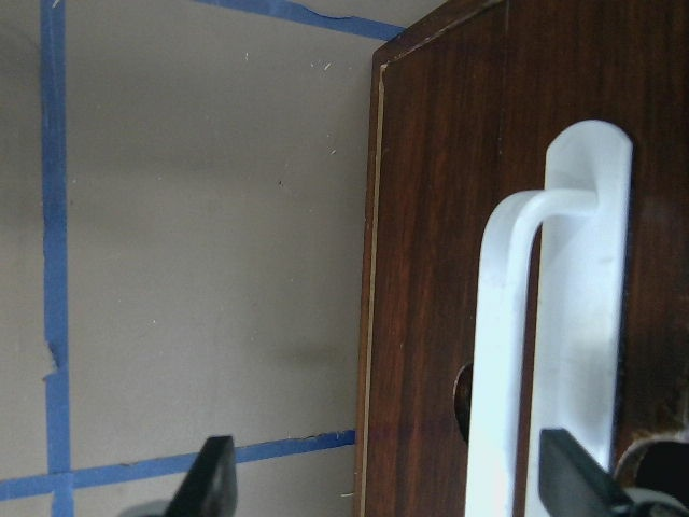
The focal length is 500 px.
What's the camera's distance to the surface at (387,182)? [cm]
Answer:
roughly 27.5 centimetres
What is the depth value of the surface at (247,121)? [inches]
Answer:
roughly 10.4 inches
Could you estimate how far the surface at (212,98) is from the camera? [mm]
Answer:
roughly 257 millimetres
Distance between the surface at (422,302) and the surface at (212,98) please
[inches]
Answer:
roughly 5.9 inches
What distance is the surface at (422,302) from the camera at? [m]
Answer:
roughly 0.242 metres
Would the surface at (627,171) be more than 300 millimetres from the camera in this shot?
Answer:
no
